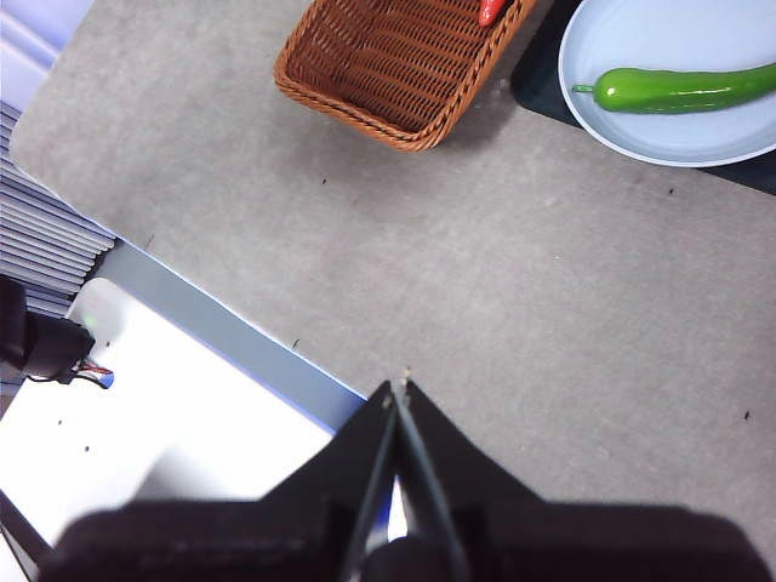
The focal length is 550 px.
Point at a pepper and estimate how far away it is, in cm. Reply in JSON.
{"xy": [621, 90], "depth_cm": 40.5}
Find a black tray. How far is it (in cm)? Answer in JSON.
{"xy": [535, 75], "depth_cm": 47.1}
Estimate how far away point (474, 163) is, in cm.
47.6
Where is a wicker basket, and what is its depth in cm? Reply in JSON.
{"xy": [397, 67], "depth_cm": 52.0}
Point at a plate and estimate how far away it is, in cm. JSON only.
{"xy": [674, 35], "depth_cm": 43.1}
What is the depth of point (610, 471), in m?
0.376
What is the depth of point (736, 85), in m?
0.380
